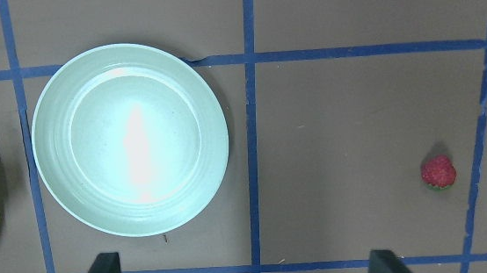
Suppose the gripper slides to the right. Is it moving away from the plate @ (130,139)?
yes
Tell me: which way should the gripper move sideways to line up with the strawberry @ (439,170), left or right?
right
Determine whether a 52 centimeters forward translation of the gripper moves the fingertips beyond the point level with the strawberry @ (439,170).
yes
